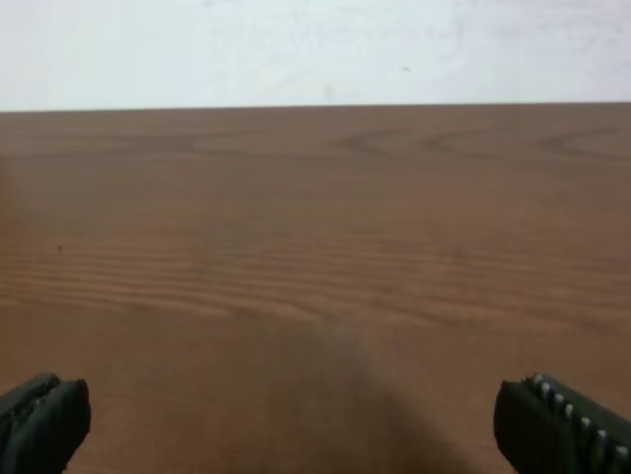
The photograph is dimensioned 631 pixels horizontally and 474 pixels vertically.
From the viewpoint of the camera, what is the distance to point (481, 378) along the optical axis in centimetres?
28.7

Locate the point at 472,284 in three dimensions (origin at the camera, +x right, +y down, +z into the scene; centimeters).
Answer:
(10.7, 3.3, 34.8)

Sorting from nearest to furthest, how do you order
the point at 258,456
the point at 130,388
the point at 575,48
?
the point at 258,456 → the point at 130,388 → the point at 575,48

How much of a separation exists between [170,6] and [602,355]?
0.531 m

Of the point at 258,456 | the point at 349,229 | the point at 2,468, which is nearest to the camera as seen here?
the point at 2,468

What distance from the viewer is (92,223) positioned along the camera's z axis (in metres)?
0.429

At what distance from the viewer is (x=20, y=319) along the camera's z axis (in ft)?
1.115

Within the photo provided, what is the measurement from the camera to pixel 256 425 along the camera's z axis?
269 millimetres

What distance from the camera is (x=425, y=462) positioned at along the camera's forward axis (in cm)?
25.0

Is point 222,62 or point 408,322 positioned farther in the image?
point 222,62

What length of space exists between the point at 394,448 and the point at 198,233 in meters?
0.233

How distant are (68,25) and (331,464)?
1.879ft

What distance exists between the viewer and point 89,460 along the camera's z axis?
0.256 meters

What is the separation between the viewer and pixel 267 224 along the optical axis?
16.30 inches

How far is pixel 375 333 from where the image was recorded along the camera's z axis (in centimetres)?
31.6

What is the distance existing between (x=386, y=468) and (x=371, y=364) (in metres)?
0.063

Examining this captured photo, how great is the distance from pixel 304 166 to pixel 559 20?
31.3cm

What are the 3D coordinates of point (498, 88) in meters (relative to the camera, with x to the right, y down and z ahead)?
(0.208, -0.169, 0.571)

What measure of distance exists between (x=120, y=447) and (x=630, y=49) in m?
0.604

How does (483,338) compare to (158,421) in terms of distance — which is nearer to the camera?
(158,421)

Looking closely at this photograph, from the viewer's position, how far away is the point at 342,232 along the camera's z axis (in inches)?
15.80

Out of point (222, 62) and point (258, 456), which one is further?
point (222, 62)

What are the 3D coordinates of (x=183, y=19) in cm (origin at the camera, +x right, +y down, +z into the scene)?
(-15.2, -24.9, 55.6)
